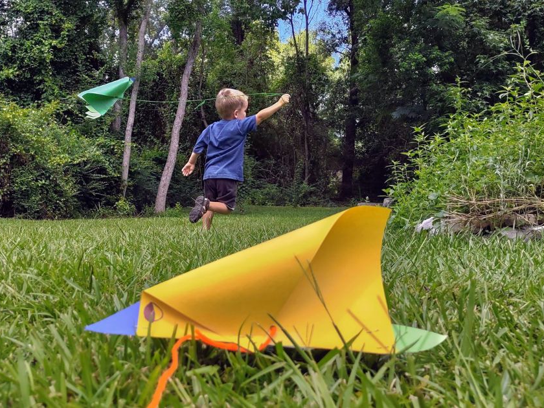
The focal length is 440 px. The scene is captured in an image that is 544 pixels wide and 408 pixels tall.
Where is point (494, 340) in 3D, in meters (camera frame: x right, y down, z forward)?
(0.48, 0.30, 0.98)

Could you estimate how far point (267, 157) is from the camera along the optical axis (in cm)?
1743

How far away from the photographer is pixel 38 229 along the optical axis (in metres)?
3.86

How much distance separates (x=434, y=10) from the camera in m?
13.2

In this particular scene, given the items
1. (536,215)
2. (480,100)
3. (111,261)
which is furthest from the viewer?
(480,100)

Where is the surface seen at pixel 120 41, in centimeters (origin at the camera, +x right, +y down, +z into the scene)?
(-390, -419, 1117)

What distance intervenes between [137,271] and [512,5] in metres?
15.6

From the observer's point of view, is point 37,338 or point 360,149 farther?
point 360,149

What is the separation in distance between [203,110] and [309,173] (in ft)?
19.5

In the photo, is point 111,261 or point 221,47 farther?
point 221,47

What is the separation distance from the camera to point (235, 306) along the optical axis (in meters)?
0.88

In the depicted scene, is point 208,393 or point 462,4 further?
point 462,4

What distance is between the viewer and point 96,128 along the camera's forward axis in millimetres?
11048

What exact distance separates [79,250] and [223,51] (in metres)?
13.4

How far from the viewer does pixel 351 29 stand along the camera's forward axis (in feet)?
59.6

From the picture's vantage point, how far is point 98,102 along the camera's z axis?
176 inches

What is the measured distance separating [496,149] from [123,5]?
10212mm

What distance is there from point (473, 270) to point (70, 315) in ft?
4.77

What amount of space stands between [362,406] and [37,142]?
879cm

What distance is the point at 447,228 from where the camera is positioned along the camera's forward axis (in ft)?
10.8

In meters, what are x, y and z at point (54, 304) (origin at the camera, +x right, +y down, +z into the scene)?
(-0.61, 0.28, 1.22)

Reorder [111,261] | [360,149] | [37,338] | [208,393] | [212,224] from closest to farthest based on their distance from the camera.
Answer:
[208,393] → [37,338] → [111,261] → [212,224] → [360,149]

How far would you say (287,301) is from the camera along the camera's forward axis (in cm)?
90
